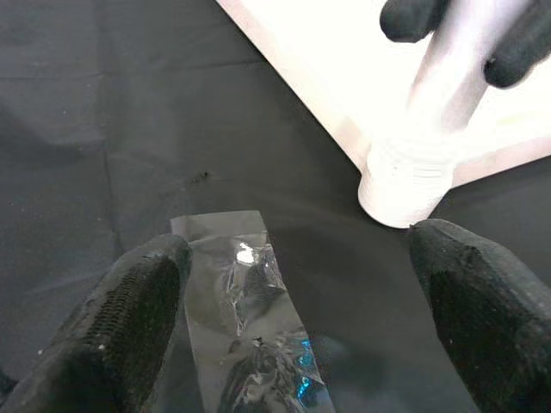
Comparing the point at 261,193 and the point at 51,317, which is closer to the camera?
the point at 51,317

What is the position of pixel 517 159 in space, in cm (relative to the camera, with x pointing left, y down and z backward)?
(-19.6, -3.9, -28.7)

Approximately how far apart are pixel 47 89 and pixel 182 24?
17.5cm

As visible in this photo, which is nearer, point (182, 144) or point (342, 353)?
point (342, 353)

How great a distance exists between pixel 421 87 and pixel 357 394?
16.2 centimetres

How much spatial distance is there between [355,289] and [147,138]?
204 millimetres

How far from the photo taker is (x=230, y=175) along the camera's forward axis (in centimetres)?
26.8

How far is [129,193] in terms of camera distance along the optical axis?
0.252 meters

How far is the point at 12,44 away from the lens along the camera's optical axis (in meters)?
0.375

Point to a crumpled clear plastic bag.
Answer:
(245, 343)

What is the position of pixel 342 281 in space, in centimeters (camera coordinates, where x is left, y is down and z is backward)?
(-3.9, 4.8, -22.5)

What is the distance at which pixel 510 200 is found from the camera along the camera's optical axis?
0.279 m

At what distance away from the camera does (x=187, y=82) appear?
345 millimetres

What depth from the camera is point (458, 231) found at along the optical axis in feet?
0.276

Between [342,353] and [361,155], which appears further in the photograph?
[361,155]

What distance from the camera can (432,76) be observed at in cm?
15.8

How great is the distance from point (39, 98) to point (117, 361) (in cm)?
34.4

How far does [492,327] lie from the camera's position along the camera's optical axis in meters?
0.065
